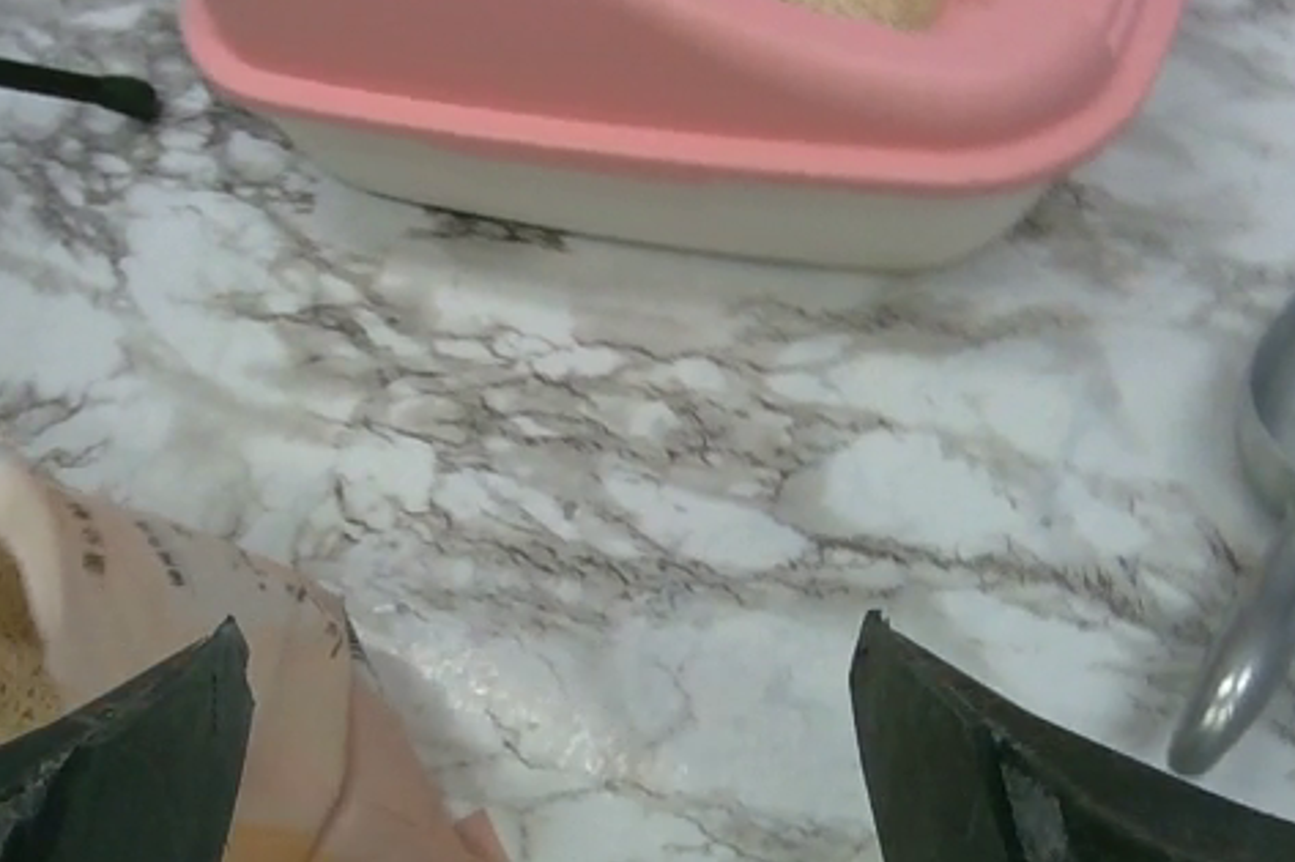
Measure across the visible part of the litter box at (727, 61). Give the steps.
Real size ~ 33.5 cm
Endpoints: (195, 61), (1162, 61)
Size in the image = 1162 - 195 = 967 px
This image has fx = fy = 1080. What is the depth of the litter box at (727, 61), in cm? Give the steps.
Distance = focal length * real size / size in the image = 1080 * 33.5 / 967 = 37.4 cm
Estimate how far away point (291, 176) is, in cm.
48.9
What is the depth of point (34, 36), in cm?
56.4
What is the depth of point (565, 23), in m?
0.330
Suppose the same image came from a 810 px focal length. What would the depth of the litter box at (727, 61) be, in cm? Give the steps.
Distance = focal length * real size / size in the image = 810 * 33.5 / 967 = 28.1 cm
